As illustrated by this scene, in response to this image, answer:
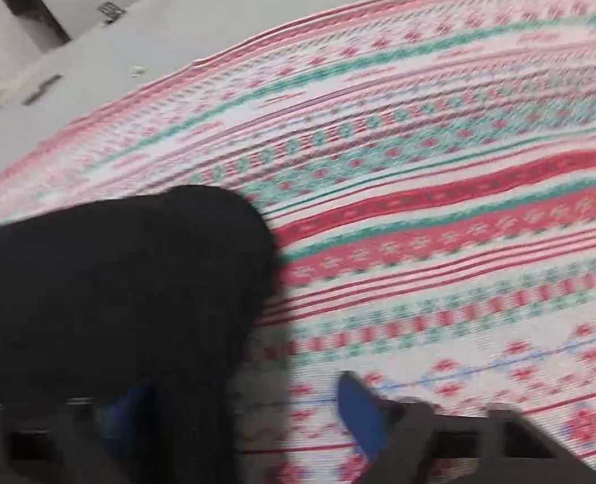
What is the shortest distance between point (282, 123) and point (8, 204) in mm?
361

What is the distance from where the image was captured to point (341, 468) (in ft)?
0.446

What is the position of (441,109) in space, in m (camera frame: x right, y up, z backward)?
(0.092, 0.084, -0.249)

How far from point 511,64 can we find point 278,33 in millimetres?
260

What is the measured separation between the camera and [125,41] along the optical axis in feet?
2.360

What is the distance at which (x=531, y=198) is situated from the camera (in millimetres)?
183

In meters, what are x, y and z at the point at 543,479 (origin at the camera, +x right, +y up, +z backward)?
(0.044, -0.039, -0.056)

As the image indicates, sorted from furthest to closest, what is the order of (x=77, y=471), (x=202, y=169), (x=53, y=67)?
(x=53, y=67) > (x=202, y=169) > (x=77, y=471)

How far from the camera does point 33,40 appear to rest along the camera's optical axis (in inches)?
68.74

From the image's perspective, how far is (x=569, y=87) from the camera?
225 millimetres

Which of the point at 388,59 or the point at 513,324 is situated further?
the point at 388,59

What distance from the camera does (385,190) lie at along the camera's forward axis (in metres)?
0.220

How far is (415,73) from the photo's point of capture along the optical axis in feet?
0.936

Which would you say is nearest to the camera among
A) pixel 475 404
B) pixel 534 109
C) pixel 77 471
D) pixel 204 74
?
pixel 77 471

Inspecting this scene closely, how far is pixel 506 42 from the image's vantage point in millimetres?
279

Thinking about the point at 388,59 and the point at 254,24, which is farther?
the point at 254,24

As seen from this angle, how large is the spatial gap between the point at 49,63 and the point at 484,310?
1337 mm

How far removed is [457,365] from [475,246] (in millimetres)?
58

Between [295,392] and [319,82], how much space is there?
9.62 inches

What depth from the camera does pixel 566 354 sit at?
13.3 cm

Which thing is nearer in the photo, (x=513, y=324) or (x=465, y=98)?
(x=513, y=324)

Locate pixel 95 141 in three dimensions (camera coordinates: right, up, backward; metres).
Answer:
(-0.219, 0.115, -0.420)

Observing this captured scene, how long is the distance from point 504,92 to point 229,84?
244 millimetres
